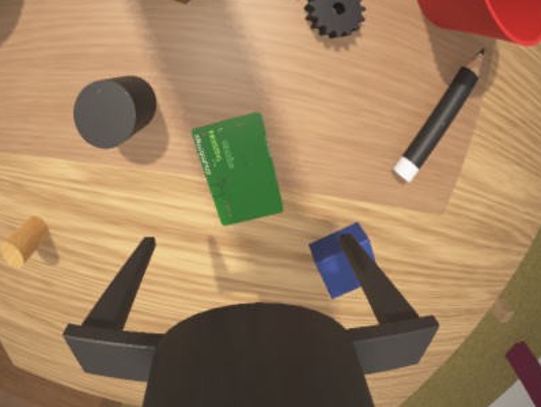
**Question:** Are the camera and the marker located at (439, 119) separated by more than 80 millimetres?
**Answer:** Yes.

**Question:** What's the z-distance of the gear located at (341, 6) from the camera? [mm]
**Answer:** 167 millimetres.

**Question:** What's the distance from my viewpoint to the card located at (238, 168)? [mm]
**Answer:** 228 millimetres.

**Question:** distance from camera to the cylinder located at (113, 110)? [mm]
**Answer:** 153 millimetres.

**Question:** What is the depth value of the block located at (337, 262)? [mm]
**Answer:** 243 millimetres.

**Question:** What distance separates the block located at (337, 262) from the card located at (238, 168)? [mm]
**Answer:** 112 millimetres.

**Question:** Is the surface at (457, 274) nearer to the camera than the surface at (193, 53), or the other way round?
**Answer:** The surface at (193, 53).

